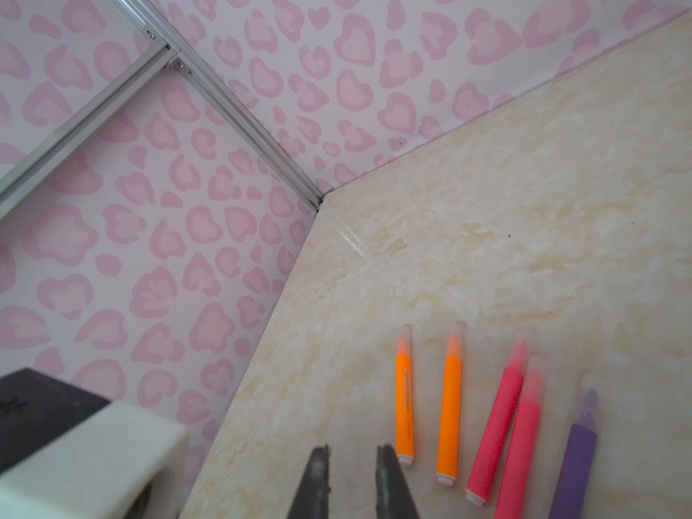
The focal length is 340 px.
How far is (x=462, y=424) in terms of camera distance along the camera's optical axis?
28.1cm

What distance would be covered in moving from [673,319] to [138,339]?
0.656 metres

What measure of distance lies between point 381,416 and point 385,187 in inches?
15.53

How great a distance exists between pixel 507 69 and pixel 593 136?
0.681ft

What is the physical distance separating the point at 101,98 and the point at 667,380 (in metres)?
0.746

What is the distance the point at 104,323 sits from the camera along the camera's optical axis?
524 mm

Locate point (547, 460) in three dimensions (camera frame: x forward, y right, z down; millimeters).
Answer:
(229, 141, 132)

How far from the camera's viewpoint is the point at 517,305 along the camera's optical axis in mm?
312

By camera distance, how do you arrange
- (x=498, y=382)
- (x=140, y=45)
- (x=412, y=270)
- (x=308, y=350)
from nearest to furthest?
(x=498, y=382) < (x=412, y=270) < (x=308, y=350) < (x=140, y=45)

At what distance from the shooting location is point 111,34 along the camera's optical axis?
60.5 cm

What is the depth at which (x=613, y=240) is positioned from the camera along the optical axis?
28.9cm

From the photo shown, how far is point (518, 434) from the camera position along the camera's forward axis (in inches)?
9.40

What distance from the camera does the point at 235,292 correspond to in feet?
2.241

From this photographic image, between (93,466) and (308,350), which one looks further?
(308,350)

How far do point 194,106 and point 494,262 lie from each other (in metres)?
0.637

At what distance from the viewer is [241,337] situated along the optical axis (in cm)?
67.4

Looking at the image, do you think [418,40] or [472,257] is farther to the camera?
[418,40]

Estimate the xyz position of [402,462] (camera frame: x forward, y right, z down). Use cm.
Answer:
(28.9, 5.0, 16.8)

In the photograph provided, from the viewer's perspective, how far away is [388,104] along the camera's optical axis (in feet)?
2.046

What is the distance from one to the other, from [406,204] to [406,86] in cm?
20.0

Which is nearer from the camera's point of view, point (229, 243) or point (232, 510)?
point (232, 510)

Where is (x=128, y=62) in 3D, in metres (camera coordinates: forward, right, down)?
(0.615, -0.384, -0.325)

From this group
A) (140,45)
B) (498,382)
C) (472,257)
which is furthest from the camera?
(140,45)
